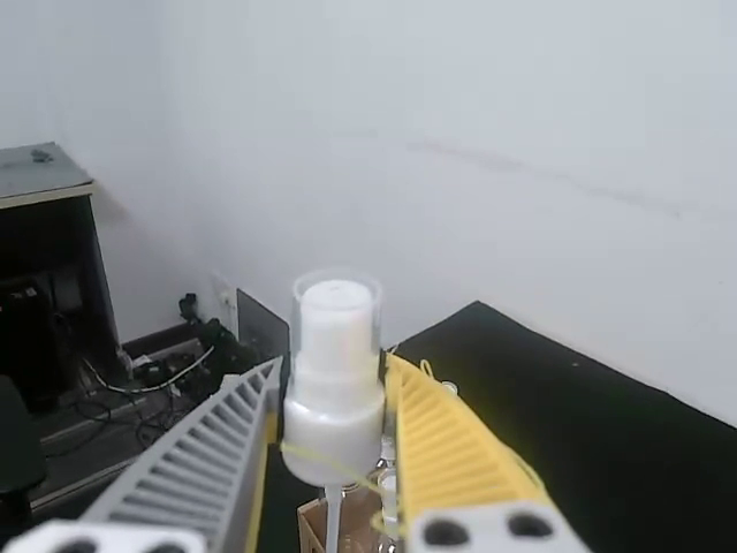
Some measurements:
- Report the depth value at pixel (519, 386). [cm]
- 72.7 cm
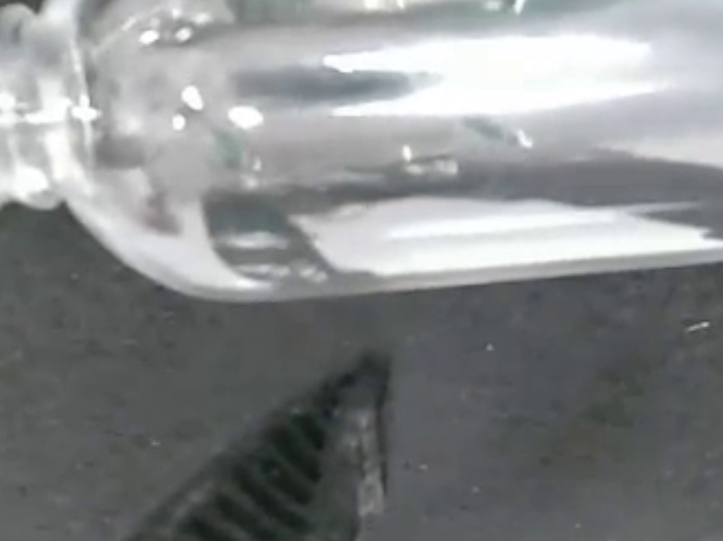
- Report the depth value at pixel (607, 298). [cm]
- 14.4 cm
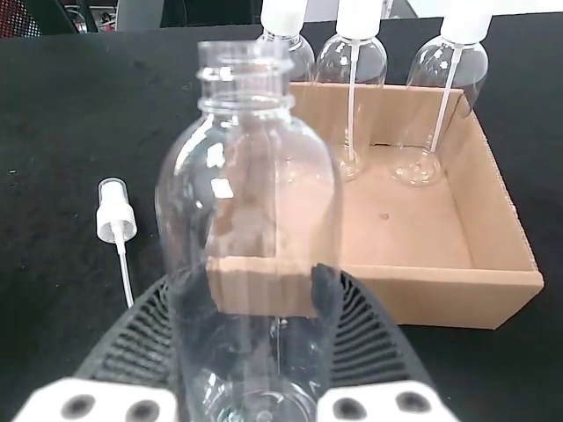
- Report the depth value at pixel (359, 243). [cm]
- 23.6 cm
